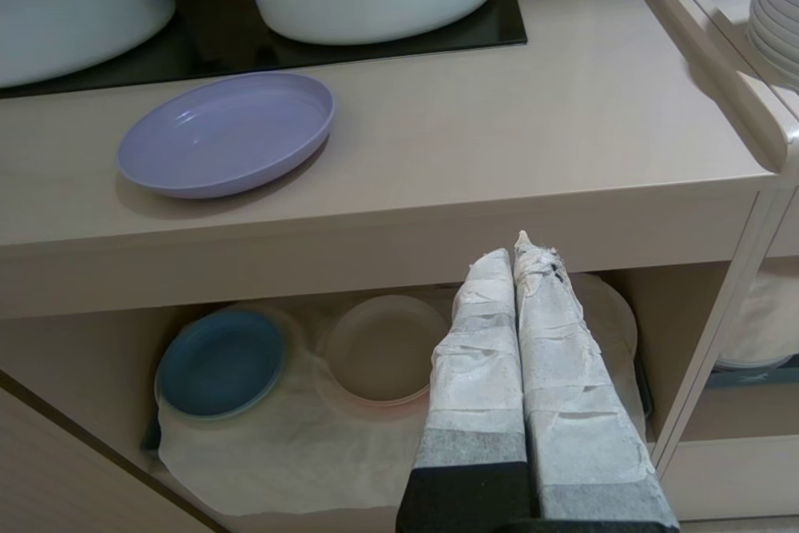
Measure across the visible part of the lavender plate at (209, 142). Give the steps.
Actual size ≈ 19.1 cm
Edges: (121, 172), (333, 101)
Size in pixels = sqrt((333 - 121)^2 + (172 - 101)^2) = 224 px
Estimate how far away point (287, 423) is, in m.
0.77
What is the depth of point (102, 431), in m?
0.71
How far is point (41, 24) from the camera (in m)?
0.56
